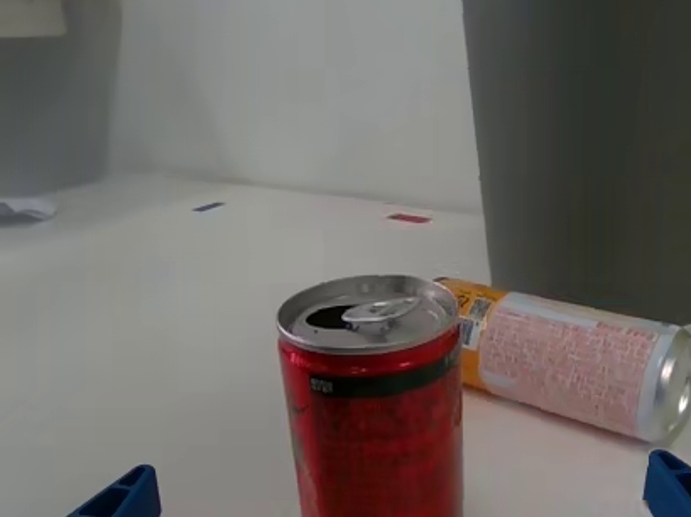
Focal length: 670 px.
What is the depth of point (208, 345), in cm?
41.7
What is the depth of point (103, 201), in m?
0.804
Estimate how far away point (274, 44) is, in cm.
74.8
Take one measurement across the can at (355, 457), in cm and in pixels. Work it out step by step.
Real size ≈ 4.8 cm
Endpoints: (296, 462), (459, 451)
Size in the image = √((459 − 296)² + (462 − 451)²) = 163 px
